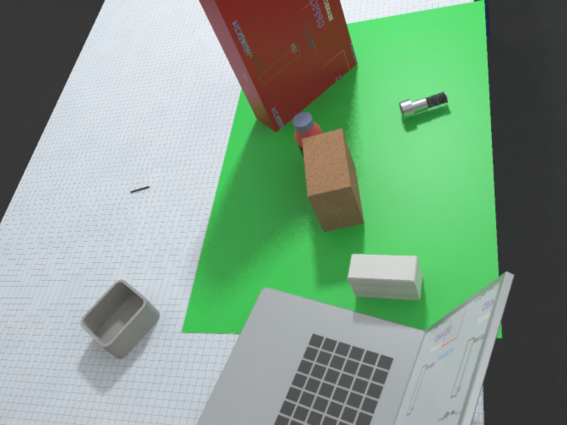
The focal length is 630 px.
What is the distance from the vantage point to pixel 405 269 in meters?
0.81

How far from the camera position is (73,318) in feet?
3.25

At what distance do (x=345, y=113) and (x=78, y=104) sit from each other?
1.988 feet

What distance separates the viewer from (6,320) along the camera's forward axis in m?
1.03

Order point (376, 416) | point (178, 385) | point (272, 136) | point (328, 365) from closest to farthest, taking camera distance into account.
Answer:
point (376, 416) → point (328, 365) → point (178, 385) → point (272, 136)

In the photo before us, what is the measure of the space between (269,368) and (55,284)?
43.7cm

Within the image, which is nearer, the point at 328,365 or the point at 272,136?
the point at 328,365

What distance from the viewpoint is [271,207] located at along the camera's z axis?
100.0cm

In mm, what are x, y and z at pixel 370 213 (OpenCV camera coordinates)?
(128, 2, 935)

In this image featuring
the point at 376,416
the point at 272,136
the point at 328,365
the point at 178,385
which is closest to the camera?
the point at 376,416

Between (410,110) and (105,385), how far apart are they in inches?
24.47

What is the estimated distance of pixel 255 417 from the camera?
2.604 ft

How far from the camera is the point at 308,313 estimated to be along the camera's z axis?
857mm

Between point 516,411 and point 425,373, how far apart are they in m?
1.03

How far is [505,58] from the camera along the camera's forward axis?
7.442 feet

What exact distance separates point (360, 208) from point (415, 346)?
22.5 centimetres

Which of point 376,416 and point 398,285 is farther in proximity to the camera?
point 398,285

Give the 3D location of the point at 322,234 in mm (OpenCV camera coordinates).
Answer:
(58, 33, 939)

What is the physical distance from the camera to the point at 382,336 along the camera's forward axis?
80.7 cm

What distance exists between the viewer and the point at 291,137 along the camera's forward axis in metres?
1.07

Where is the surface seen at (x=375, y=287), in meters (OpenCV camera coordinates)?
(0.119, 0.097, 0.827)

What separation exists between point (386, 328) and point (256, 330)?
0.18 meters

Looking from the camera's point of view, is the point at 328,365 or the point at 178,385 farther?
the point at 178,385
